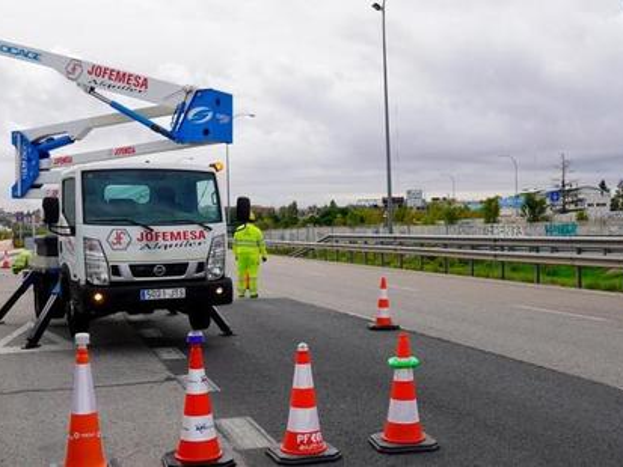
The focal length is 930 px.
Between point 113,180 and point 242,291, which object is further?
point 242,291

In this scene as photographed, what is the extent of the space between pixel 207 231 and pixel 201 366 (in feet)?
17.5

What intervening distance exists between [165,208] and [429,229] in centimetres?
3764

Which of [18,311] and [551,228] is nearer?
[18,311]

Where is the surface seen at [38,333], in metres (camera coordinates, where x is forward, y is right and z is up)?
(10.71, -3.10, -1.14)

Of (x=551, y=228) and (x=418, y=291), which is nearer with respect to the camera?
(x=418, y=291)

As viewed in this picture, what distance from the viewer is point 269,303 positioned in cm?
1586

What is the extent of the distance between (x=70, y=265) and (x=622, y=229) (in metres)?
31.1

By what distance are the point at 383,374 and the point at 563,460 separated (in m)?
3.11

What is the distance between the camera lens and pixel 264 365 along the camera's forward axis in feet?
30.1

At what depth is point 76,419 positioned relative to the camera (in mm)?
5132

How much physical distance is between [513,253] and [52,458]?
55.4 feet

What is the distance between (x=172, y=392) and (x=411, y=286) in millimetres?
12343

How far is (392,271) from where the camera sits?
2642cm

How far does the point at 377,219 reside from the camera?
77.8m

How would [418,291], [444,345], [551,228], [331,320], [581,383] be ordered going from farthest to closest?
1. [551,228]
2. [418,291]
3. [331,320]
4. [444,345]
5. [581,383]

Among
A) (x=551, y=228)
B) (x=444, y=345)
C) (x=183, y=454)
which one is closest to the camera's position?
(x=183, y=454)

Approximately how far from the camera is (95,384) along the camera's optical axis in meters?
8.23

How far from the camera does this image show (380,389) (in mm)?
7750

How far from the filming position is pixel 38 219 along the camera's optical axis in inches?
664

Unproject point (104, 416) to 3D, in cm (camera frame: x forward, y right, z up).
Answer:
(692, -152, -135)

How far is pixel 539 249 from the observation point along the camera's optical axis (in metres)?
22.4

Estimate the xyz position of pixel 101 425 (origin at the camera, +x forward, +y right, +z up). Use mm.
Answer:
(6597, -1471, -1351)
